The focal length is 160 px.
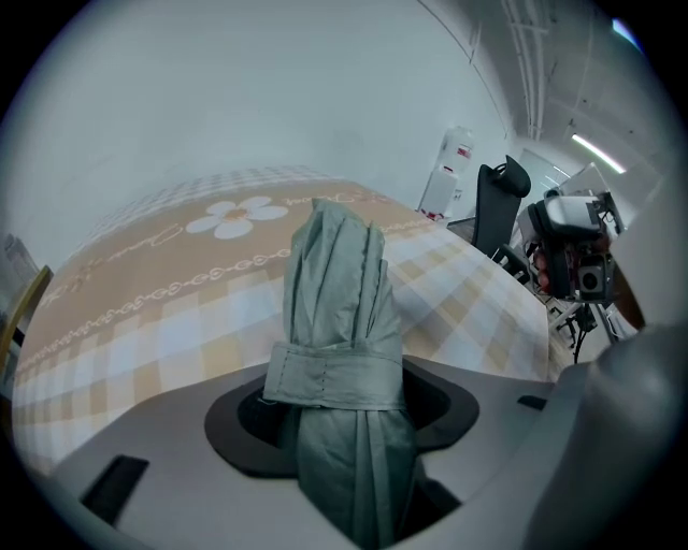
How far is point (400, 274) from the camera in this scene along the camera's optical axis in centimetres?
19.3

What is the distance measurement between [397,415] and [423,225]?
0.35m

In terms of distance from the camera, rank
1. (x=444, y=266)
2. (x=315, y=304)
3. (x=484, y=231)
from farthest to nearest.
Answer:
(x=484, y=231) → (x=444, y=266) → (x=315, y=304)

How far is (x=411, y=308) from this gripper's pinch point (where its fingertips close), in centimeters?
7.9

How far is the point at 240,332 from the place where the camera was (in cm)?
11.6

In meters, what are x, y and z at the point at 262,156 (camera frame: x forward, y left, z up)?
(0.581, 0.360, 0.532)

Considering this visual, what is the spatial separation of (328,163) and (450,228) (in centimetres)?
249.0

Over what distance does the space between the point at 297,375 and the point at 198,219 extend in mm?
334

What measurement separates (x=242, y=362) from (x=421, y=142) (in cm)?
166.9

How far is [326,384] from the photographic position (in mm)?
69

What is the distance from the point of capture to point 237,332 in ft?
0.38

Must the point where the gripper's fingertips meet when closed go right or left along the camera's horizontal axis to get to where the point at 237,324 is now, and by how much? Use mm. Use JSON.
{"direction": "left", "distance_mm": 98}

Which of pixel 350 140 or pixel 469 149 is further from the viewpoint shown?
pixel 469 149

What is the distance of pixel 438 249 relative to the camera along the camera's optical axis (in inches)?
10.09

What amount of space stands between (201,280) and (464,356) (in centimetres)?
27.9

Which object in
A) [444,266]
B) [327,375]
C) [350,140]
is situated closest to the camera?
[327,375]

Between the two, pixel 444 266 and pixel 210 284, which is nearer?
pixel 210 284

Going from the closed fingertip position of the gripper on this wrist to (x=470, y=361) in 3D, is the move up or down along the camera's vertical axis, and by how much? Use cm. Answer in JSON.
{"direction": "down", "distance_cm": 2.7}

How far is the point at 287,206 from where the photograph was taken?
0.977ft

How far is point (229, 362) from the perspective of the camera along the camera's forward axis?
97 millimetres

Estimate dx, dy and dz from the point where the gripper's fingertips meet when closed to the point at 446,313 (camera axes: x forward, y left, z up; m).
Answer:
(0.048, -0.104, 0.012)

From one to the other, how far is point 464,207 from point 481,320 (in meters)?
3.33

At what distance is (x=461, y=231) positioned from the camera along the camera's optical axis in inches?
96.10

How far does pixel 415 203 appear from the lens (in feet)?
5.04

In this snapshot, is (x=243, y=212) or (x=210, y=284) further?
(x=243, y=212)

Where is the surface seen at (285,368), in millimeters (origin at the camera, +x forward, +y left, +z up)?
(72, 29, -47)

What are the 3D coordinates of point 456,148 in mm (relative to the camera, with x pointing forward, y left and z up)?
(1077, -1027, 1163)
